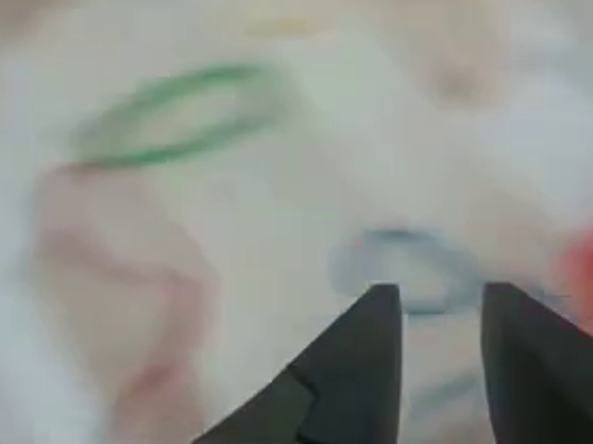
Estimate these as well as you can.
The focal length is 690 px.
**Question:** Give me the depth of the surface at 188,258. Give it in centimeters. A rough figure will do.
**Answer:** Maybe 27cm.

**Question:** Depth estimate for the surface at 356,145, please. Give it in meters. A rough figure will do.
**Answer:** 0.26m.

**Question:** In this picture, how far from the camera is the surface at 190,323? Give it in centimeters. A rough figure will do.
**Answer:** 27cm or so.

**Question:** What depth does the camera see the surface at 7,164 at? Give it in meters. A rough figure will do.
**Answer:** Its depth is about 0.30m.

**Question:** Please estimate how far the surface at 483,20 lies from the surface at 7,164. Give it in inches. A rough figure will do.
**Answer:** Roughly 8in in a straight line.

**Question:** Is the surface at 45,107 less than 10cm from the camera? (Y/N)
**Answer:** N

